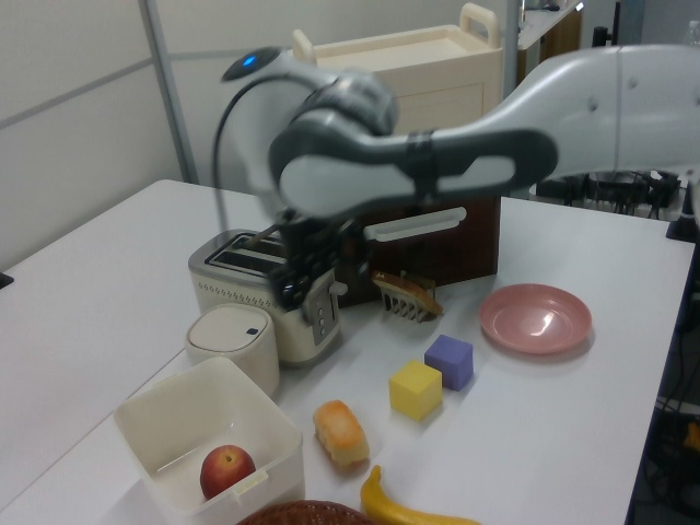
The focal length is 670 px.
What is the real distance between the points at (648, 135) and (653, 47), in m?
0.080
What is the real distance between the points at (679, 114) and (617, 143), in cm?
5.2
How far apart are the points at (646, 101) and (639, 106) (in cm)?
0.7
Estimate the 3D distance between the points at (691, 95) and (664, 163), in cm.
6.4
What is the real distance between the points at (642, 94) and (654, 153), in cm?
5.3
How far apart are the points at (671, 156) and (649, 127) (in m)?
0.038
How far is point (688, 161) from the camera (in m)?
0.577
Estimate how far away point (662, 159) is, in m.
0.574
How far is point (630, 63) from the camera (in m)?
0.559
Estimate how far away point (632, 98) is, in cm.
55.2
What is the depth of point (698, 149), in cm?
56.0
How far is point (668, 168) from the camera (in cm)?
59.9
